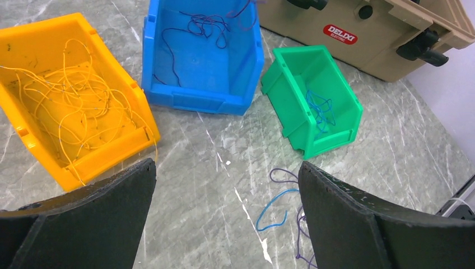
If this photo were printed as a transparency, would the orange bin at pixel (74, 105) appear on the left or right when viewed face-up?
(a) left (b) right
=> a
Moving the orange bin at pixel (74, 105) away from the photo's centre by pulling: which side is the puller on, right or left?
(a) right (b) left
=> b
